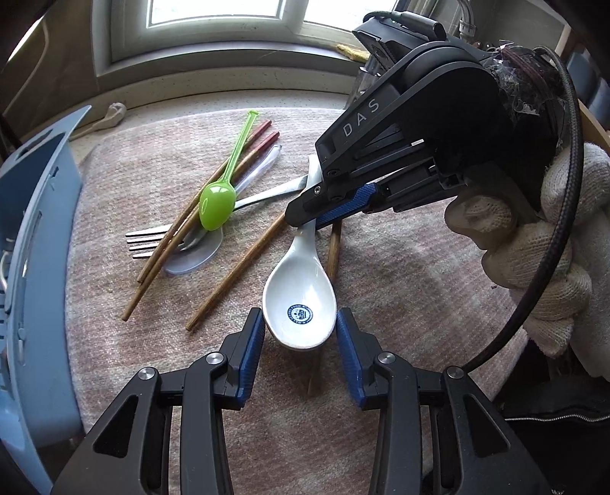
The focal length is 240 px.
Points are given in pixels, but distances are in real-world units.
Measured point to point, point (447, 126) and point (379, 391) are 102mm apart.
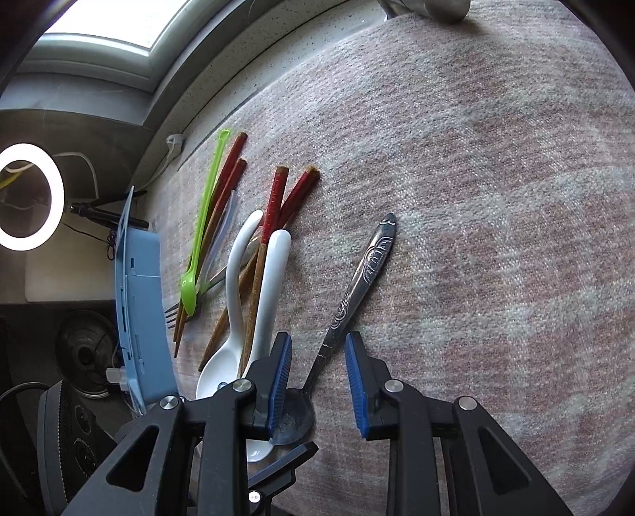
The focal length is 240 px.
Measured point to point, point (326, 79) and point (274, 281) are 132mm apart.
